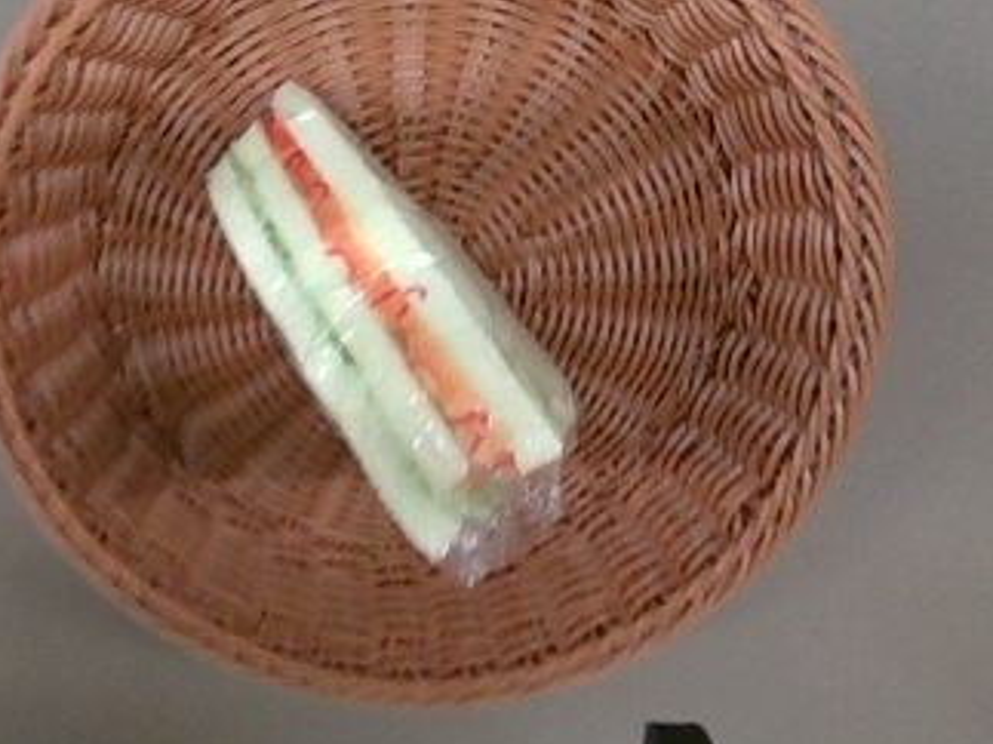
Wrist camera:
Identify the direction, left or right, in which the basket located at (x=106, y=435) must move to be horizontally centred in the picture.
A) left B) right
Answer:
B
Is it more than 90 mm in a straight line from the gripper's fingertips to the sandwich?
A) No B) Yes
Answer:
B
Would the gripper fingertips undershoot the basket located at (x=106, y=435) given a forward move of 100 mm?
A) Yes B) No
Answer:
A
